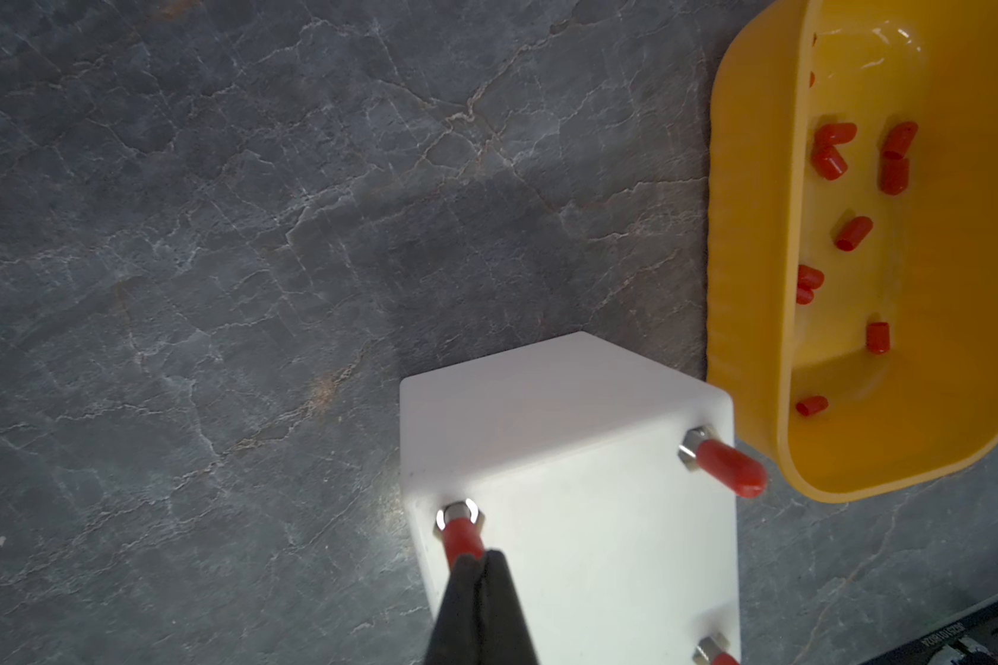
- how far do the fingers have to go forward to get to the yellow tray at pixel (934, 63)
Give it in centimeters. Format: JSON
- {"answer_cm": 20.5}
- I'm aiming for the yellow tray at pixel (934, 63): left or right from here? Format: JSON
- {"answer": "right"}
